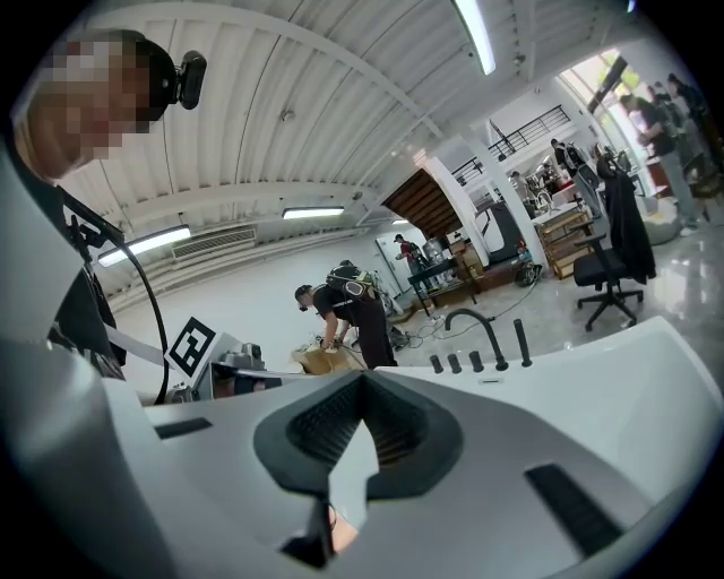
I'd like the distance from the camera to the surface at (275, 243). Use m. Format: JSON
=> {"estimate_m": 2.68}
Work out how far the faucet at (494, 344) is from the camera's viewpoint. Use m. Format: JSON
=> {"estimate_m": 0.52}
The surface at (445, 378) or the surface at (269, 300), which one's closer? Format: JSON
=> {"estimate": "surface at (445, 378)"}
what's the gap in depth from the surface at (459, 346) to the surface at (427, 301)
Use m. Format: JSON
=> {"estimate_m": 1.48}
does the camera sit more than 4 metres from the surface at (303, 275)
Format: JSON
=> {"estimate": false}
